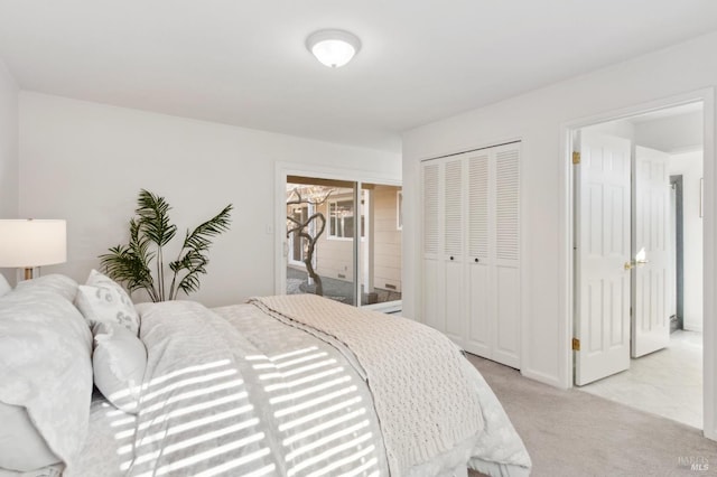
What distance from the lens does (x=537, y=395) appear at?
279 cm

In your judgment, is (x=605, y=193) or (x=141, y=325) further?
(x=605, y=193)

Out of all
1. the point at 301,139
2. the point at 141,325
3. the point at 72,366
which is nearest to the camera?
the point at 72,366

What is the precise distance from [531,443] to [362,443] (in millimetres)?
1301

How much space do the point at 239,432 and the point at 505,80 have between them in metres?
2.91

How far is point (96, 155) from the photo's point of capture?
3365 millimetres

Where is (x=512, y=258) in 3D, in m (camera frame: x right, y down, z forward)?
(1.36, 0.17, 3.32)

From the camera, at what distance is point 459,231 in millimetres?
3785

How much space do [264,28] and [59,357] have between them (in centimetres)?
189

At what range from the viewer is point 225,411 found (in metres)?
1.20

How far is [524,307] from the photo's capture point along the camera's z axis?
10.5ft

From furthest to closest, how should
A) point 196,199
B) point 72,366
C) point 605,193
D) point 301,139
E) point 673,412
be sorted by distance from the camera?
1. point 301,139
2. point 196,199
3. point 605,193
4. point 673,412
5. point 72,366

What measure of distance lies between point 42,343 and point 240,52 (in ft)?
6.62

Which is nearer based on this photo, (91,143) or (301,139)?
(91,143)

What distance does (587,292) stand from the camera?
305cm

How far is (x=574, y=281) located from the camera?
3.00 m

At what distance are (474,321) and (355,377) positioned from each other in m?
2.43

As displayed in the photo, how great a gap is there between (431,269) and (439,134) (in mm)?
1436

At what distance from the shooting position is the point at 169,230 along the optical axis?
3.71 meters

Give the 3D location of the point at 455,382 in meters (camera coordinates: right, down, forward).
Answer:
(0.45, 0.68, 1.76)

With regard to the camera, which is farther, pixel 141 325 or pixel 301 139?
pixel 301 139

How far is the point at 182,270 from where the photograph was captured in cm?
382

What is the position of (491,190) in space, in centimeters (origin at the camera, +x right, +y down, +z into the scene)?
(123, -44, 348)
